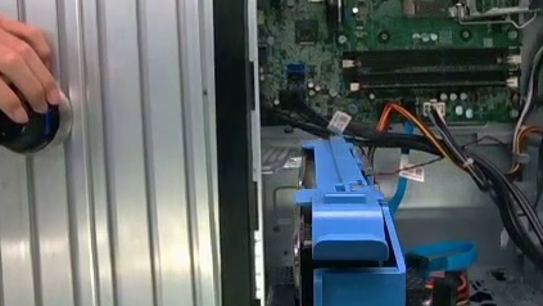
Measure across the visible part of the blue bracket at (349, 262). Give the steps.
Real size ≈ 2.1 cm
Edge pixels: (315, 266), (402, 257)
Size in the image = √((402 - 315)² + (266 - 257)²) = 87 px
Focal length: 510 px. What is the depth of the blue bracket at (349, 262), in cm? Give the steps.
Distance = focal length × real size / size in the image = 510 × 2.1 / 87 = 12.3 cm
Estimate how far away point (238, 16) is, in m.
0.318
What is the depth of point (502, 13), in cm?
45.1
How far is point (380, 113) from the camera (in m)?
0.460
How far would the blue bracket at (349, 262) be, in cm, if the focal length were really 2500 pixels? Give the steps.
Distance = focal length × real size / size in the image = 2500 × 2.1 / 87 = 60.3 cm
